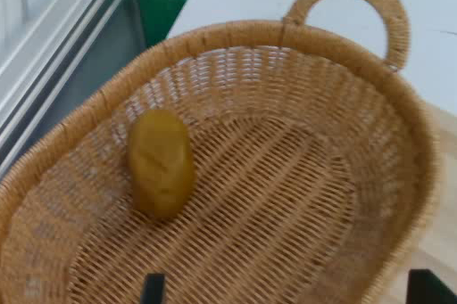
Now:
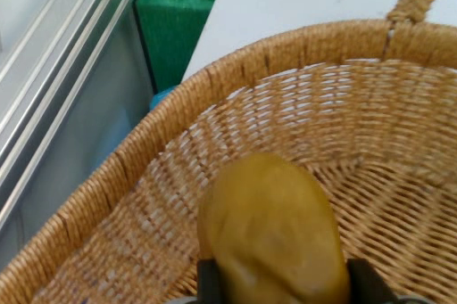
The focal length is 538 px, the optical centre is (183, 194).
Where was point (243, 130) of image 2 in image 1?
[189, 87]
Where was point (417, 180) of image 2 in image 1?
[297, 130]
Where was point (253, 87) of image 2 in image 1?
[196, 59]
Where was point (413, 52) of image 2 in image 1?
[297, 44]
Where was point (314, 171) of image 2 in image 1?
[234, 119]
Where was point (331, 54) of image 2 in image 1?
[246, 41]
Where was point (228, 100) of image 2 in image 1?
[178, 65]
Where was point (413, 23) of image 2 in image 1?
[297, 25]
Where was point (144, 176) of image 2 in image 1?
[118, 108]
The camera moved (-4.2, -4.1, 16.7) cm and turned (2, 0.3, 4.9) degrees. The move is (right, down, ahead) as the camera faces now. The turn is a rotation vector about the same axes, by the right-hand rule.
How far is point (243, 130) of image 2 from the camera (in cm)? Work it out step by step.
Match in image 1: (189, 87)
Lens distortion: small
Corrected for the turn = (189, 87) rotated by (-2, -0.3, -4.9) degrees = (178, 106)
Disparity in x = 178 - 243 = -65 px
Pixels from centre = 178 - 183 = -5 px
Depth = (focal length * move right - pixels from centre * move ahead) / disparity = (538 * (-4.2) - (-5) * 16.7) / (-65) = (-2259.6 - (-83.5)) / (-65) = -2176.1 / (-65) = 33.5 cm
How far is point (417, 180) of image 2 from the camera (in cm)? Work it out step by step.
Match in image 1: (297, 130)
Lens distortion: small
Corrected for the turn = (297, 130) rotated by (-2, -0.3, -4.9) degrees = (289, 140)
Disparity in x = 289 - 417 = -128 px
Pixels from centre = 289 - 183 = 106 px
Depth = (focal length * move right - pixels from centre * move ahead) / disparity = (538 * (-4.2) - 106 * 16.7) / (-128) = (-2259.6 - 1770.2) / (-128) = -4029.8 / (-128) = 31.5 cm
